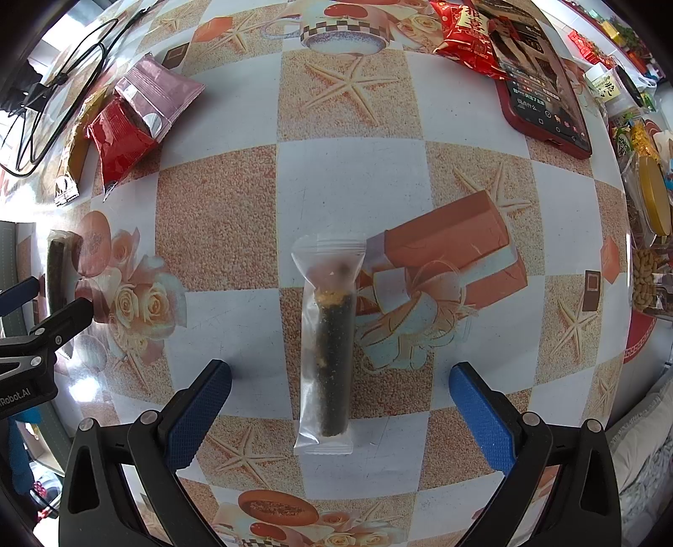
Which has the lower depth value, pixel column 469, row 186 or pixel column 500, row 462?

pixel column 500, row 462

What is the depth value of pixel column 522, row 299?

12.4 centimetres

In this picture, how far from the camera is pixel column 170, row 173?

11.6 centimetres

